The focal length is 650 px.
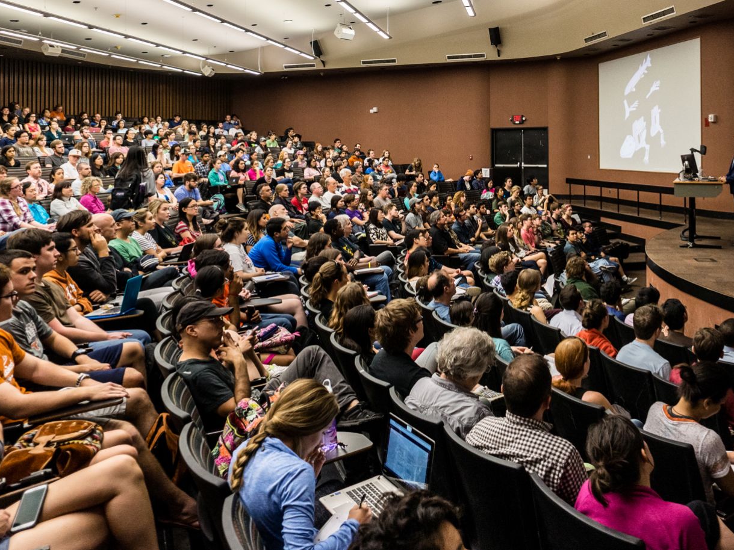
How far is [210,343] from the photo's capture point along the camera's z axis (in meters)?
2.74

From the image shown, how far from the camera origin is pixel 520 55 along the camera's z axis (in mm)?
15248

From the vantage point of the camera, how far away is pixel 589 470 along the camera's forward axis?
7.11 feet

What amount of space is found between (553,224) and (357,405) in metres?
8.83

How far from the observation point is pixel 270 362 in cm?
369

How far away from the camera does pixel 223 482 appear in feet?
5.76

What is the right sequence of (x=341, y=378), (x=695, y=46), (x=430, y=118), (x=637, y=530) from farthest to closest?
(x=430, y=118), (x=695, y=46), (x=341, y=378), (x=637, y=530)

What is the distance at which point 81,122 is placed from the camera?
1591cm

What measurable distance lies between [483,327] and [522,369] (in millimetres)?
1840

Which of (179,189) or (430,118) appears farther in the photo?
(430,118)

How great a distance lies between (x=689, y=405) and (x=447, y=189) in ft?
44.8

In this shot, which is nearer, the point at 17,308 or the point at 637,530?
the point at 637,530

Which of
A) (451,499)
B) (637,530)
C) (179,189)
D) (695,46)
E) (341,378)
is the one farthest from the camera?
(695,46)

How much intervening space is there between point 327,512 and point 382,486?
0.60 feet

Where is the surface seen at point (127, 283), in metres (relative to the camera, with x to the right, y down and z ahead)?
(-1.45, 0.05, 4.20)

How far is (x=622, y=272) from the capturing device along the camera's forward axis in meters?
8.67

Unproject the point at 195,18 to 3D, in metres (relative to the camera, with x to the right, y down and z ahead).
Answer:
(-3.78, -5.74, 15.17)

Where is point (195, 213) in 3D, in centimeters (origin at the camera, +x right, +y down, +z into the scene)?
(-176, -64, 708)

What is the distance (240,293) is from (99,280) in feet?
3.10

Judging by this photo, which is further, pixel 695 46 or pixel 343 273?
pixel 695 46

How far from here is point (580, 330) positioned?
13.3 feet

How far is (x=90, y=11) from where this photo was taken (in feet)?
47.5

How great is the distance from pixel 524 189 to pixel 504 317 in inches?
426
